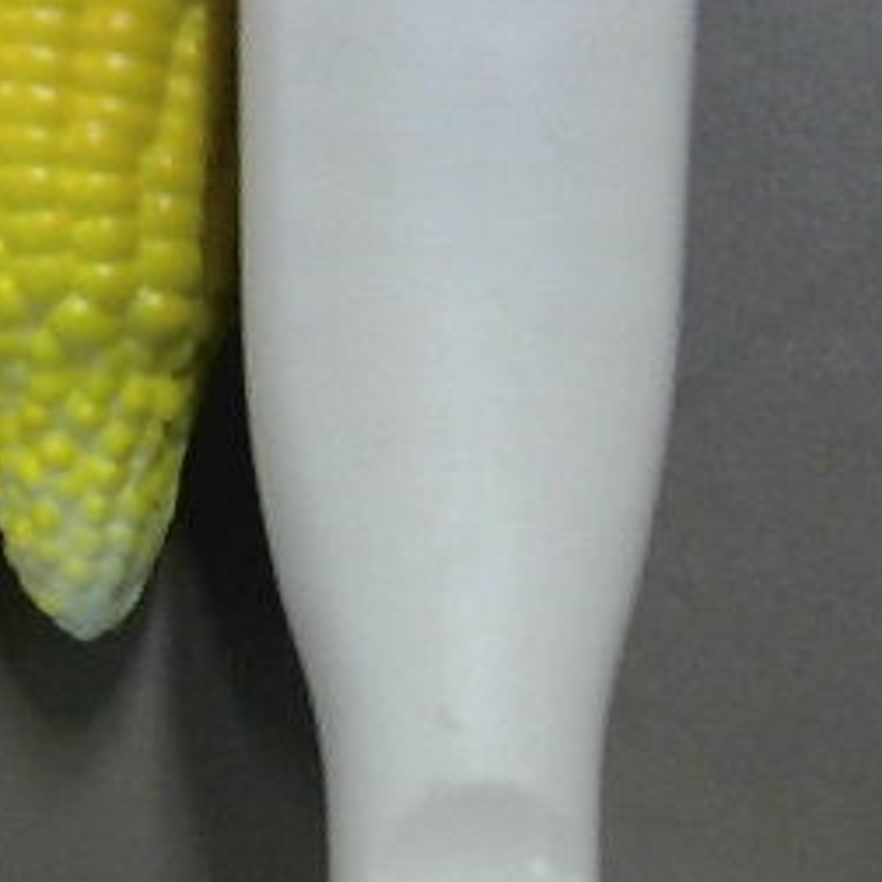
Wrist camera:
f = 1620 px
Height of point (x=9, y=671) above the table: 0.0 centimeters
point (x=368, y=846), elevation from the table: 6.7 centimeters
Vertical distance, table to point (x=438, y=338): 6.3 centimeters
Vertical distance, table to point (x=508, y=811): 6.7 centimeters
